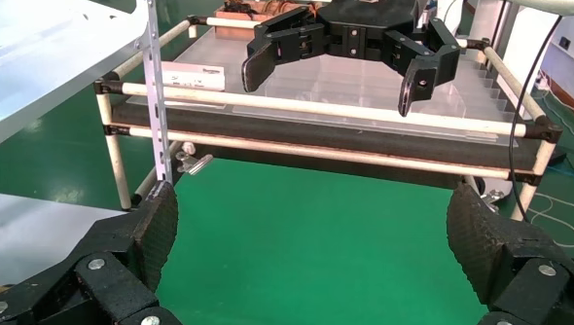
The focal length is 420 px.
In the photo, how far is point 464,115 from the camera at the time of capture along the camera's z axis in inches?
40.56

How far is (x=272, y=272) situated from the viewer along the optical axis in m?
0.604

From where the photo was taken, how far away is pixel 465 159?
969 millimetres

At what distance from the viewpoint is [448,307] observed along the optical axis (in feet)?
1.849

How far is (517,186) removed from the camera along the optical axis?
0.986 m

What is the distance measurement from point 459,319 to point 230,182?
44.0 centimetres

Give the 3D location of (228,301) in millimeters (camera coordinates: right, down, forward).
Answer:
(-78, 184, 556)

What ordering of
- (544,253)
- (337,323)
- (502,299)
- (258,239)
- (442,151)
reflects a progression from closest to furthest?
(502,299)
(544,253)
(337,323)
(258,239)
(442,151)

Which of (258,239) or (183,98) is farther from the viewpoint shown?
(183,98)

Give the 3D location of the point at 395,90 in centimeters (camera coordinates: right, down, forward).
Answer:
(28.1, -18.7, 109.7)

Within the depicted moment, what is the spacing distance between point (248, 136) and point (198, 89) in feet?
0.534

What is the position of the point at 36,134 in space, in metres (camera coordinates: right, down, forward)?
(-1.391, -0.154, 2.357)

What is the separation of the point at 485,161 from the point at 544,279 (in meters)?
0.946

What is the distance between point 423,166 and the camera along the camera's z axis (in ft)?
3.206

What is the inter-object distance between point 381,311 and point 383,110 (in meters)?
0.528

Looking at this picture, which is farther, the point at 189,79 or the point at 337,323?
the point at 189,79

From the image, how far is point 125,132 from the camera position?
1.079 metres

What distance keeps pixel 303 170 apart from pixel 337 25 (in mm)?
525

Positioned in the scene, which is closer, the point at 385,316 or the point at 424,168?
the point at 385,316

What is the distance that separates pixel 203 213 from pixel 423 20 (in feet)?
1.565

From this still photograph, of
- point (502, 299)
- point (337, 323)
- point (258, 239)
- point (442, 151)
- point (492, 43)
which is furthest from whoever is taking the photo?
point (492, 43)

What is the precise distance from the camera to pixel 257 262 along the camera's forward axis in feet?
2.032

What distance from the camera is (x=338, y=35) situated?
32.2cm
